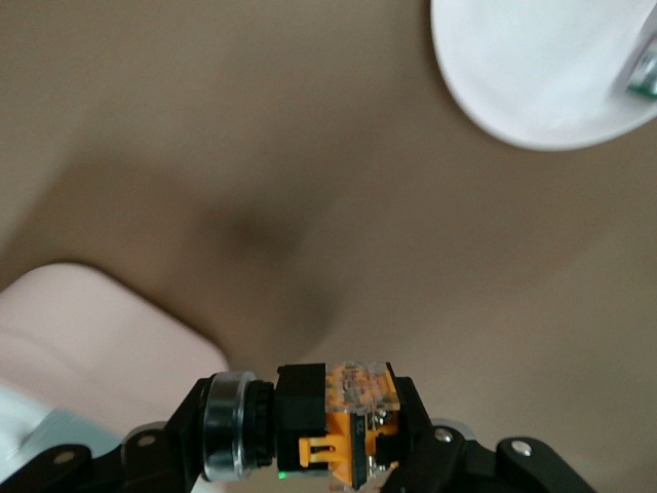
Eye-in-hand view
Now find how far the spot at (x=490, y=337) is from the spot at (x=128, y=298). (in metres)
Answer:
The distance is about 0.329 m.
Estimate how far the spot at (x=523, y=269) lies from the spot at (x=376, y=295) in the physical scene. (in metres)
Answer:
Best guess: 0.127 m.
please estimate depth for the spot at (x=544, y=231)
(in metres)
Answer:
About 0.319 m.
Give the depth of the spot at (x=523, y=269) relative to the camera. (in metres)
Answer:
Roughly 0.338 m.
